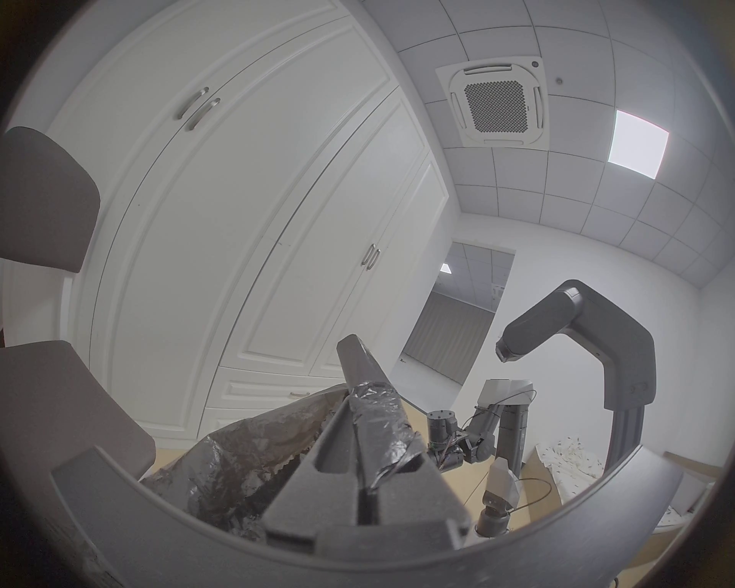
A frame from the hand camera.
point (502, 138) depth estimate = 1.307 m.
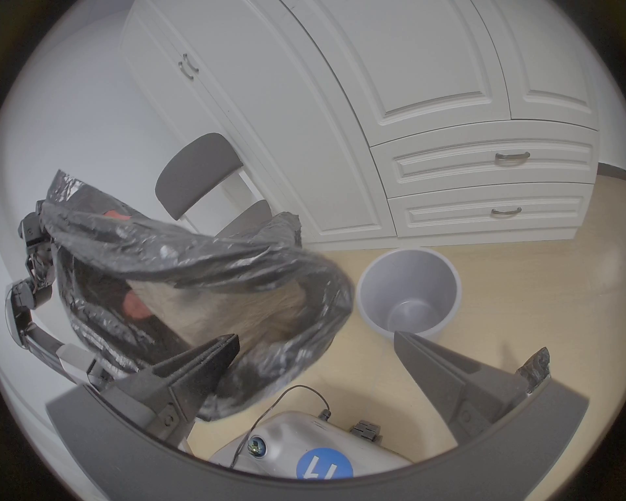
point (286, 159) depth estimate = 0.559 m.
